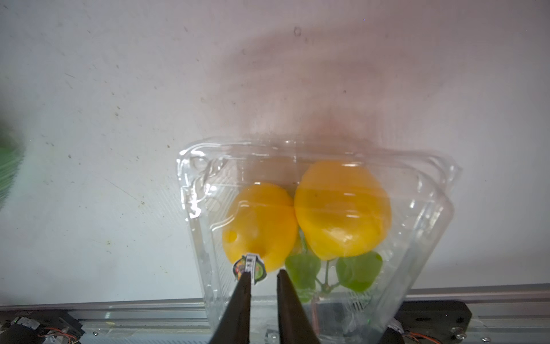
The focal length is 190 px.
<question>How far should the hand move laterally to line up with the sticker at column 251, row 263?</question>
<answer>1.0 cm to the left</answer>
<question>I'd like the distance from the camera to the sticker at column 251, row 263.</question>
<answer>Roughly 12.1 cm</answer>
